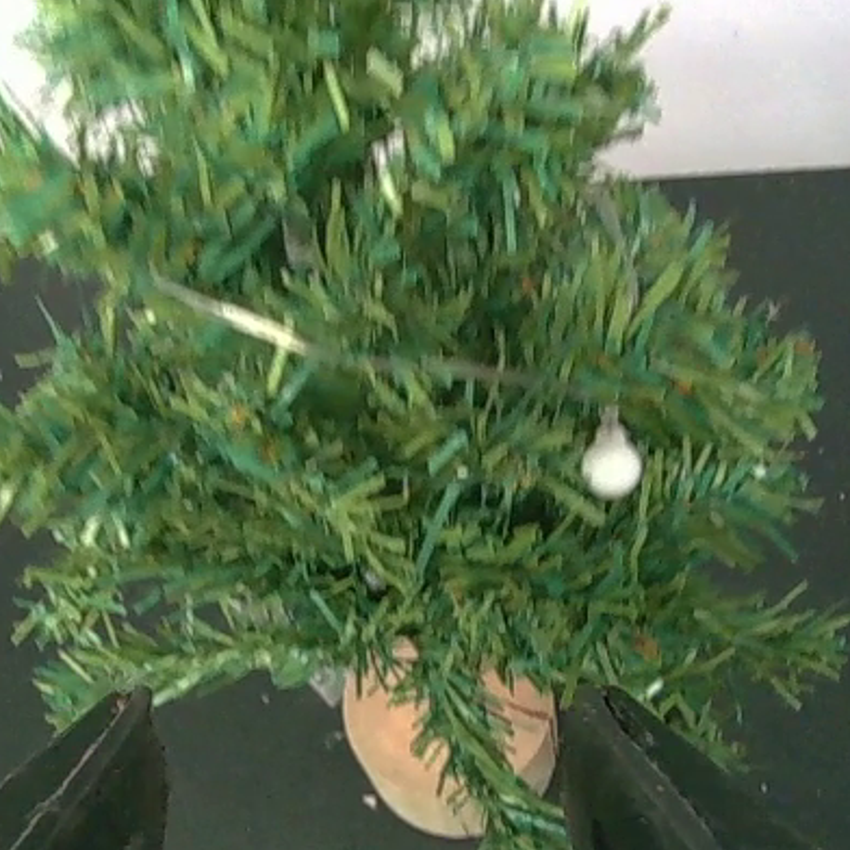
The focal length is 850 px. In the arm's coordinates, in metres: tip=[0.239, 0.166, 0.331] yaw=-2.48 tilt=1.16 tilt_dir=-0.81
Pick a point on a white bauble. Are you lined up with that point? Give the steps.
White bauble: at (610, 462)
Going straight down, the gripper lands: below the image
Error right in the image: about 0.045 m
Error up in the image: about 0.104 m
Image right, in the arm's axes = (cos(yaw), sin(yaw)) = (cos(-2.48), sin(-2.48)) = (-0.789, -0.614)
Image up, in the arm's axes = (-sin(yaw), cos(yaw)) = (0.614, -0.789)
Move = error right * image right + error up * image up = 0.045 * (-0.789, -0.614) + 0.104 * (0.614, -0.789) = (0.028, -0.110) m
Goal = tip + move = (0.239, 0.166) + (0.028, -0.110) = (0.267, 0.056) m
Distance to move = sqrt(0.028^2 + (-0.110)^2) = 0.114 m
Lined up (within 0.02 m)? 0.114 >= 0.02, so no
